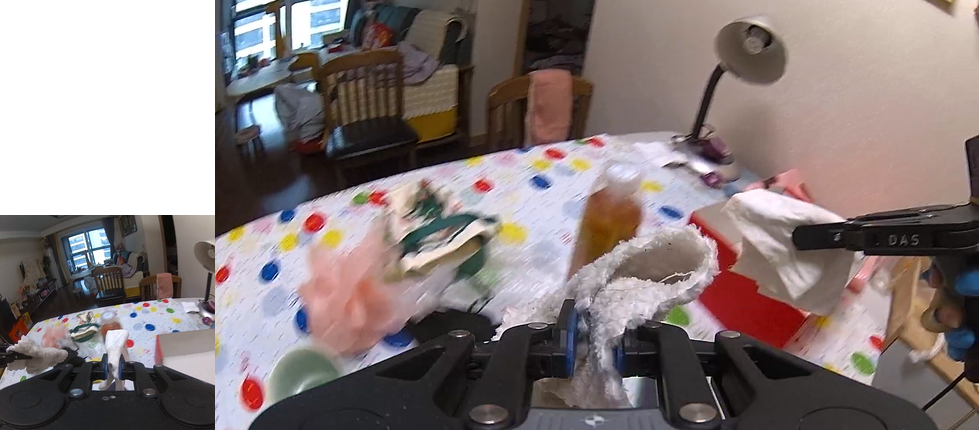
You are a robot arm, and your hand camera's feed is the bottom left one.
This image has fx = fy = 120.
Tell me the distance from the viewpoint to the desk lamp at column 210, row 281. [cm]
Estimated at 42.2 cm.
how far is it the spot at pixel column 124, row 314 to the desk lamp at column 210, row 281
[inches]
My estimate is 19.4 in.
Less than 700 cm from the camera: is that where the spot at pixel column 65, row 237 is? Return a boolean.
True
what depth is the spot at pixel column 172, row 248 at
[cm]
The camera is 313.8 cm from the spot at pixel column 172, row 248.
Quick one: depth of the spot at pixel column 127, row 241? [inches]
The camera is 112.2 in from the spot at pixel column 127, row 241.
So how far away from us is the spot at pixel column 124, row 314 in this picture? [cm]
The camera is 62.6 cm from the spot at pixel column 124, row 314.
